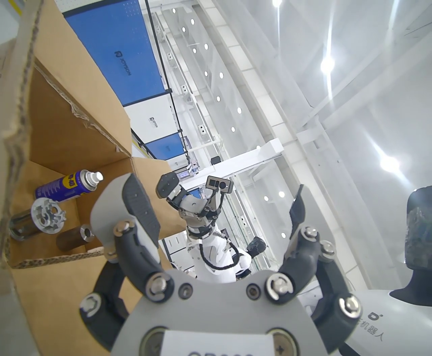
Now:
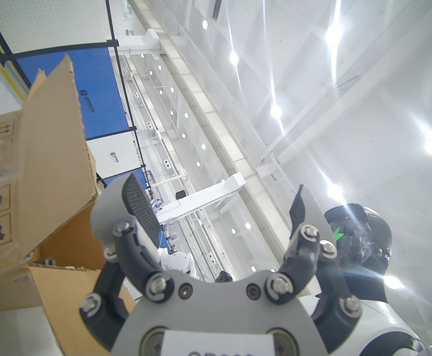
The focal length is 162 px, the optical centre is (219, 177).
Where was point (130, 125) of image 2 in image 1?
[166, 88]
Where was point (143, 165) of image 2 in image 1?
[180, 130]
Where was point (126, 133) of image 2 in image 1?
[162, 96]
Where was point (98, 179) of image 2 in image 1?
[141, 144]
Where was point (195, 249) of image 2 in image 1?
[228, 211]
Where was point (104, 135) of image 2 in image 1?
[141, 100]
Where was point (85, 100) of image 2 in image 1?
[121, 62]
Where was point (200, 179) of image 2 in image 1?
[235, 145]
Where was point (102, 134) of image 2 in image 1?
[139, 99]
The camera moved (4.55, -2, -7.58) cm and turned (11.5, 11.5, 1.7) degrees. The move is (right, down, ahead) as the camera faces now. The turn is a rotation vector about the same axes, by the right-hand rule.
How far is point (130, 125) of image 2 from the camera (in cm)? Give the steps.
In image 1: (166, 88)
Lens distortion: small
Corrected for the turn = (166, 88) rotated by (-11.5, -11.5, -1.7) degrees = (131, 123)
Disparity in y = 123 - 125 = -2 px, too small to triangulate
Depth ≈ 281.7 cm
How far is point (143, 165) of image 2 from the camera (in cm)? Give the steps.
In image 1: (180, 130)
Lens distortion: small
Corrected for the turn = (180, 130) rotated by (-11.5, -11.5, -1.7) degrees = (145, 163)
Disparity in x = 145 - 143 = 2 px, too small to triangulate
Depth ≈ 397.7 cm
